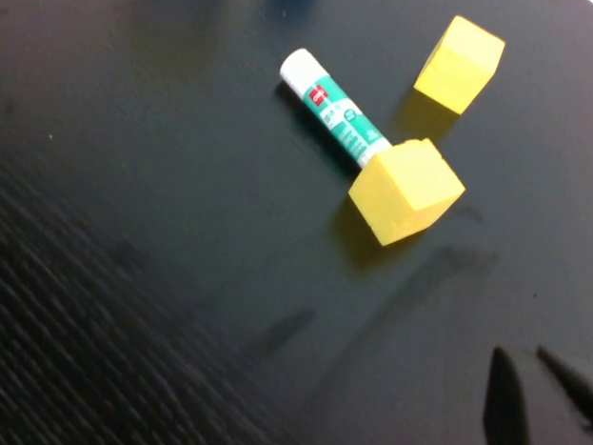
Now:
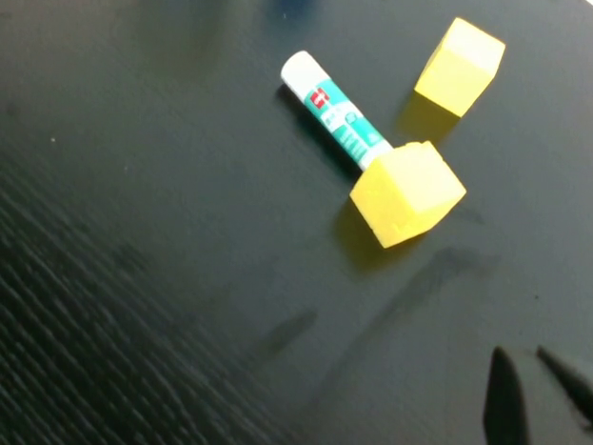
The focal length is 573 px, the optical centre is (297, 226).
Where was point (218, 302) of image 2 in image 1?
[216, 300]
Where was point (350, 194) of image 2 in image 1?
[349, 192]
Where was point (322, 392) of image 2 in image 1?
[319, 390]
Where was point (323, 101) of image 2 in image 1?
[322, 98]
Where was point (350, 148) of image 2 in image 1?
[349, 145]
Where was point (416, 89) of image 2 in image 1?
[415, 86]
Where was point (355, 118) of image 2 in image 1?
[354, 115]
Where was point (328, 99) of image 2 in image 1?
[327, 96]
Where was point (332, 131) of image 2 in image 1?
[331, 128]
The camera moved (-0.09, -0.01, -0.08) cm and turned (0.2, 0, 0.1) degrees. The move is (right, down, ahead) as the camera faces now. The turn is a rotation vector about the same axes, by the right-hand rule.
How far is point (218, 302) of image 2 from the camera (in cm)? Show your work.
In image 1: (216, 300)
Lens distortion: small
With the camera's turn undone = (216, 300) rotated by (-0.2, 0, -0.1) degrees = (216, 302)
Parallax in x = 216 − 218 = -2 px, too small to triangulate
Depth ≈ 23.1 cm
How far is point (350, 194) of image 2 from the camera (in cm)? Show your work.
In image 1: (349, 192)
Lens distortion: small
With the camera's turn undone = (349, 192) rotated by (-0.2, 0, -0.1) degrees = (349, 194)
Parallax in x = 349 − 350 = -1 px, too small to triangulate
Depth ≈ 28.2 cm
